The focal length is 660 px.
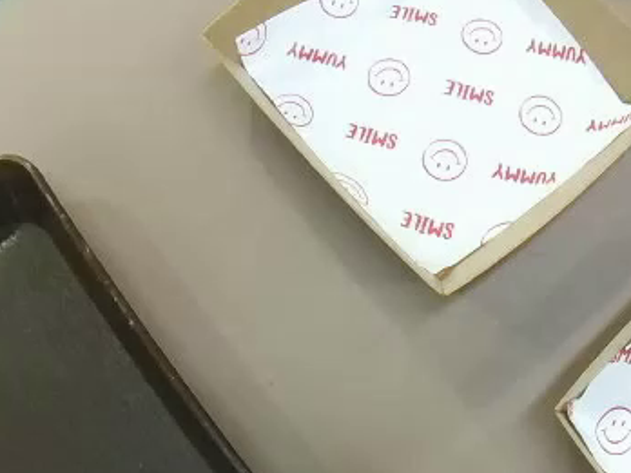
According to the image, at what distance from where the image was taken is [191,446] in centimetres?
23.7

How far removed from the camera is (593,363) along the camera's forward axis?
217 mm

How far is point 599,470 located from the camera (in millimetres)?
211

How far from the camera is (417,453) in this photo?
0.756 feet

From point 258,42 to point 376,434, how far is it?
0.17m

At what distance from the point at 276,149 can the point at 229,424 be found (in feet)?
0.37

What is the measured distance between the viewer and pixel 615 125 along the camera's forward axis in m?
0.25

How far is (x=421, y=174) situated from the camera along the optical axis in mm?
257

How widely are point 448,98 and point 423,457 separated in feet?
0.47

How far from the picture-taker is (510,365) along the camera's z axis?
0.23 metres

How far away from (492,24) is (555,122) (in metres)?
0.05

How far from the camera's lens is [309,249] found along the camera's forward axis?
0.26 meters

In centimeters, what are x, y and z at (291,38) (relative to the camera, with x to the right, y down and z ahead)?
(-1.1, -8.7, 28.0)

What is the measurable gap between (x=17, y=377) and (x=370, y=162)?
0.17m

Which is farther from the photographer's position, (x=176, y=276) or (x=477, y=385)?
(x=176, y=276)

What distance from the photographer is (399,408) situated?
0.24 metres

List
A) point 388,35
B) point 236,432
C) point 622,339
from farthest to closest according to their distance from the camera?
point 388,35
point 236,432
point 622,339

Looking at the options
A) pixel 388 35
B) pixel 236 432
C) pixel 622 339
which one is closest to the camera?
pixel 622 339

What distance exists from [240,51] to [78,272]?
116mm

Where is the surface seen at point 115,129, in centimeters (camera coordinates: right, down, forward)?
(-8.9, -4.9, 28.2)

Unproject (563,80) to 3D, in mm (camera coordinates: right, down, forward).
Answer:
(104, -67, 260)

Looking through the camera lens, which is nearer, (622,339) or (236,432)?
(622,339)

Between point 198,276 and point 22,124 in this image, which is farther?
point 22,124
